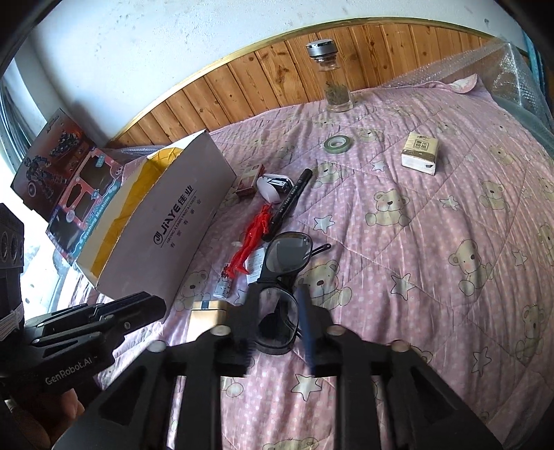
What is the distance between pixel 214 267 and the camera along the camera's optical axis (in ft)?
0.954

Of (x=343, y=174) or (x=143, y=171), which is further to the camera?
(x=143, y=171)

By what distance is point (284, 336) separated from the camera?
0.621 ft

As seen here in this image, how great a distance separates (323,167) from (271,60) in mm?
418

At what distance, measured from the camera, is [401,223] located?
21.9 cm

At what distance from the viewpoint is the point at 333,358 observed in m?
0.067

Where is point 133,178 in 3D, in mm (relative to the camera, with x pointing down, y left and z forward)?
(-132, 339, 407)

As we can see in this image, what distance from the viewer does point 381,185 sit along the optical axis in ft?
0.866

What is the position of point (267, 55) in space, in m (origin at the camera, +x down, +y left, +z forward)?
(-0.509, 0.026, 0.448)

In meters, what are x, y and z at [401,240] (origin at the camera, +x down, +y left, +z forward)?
(0.006, -0.138, 0.207)

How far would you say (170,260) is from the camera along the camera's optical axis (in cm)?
28.7

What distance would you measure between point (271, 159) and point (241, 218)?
156mm

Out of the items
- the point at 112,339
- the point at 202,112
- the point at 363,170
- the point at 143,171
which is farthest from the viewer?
the point at 202,112

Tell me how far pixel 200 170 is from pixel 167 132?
0.559 m

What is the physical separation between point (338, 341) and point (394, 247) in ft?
0.572

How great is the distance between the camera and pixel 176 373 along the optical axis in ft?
0.208

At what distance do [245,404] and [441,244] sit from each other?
270mm

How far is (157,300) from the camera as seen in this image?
13.4 cm

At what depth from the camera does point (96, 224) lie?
628 millimetres

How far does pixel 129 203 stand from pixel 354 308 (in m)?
0.493

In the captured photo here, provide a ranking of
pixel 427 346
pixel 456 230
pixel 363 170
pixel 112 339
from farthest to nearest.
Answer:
pixel 363 170, pixel 456 230, pixel 427 346, pixel 112 339

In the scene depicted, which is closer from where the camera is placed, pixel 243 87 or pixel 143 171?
pixel 143 171

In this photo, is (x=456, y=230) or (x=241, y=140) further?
(x=241, y=140)
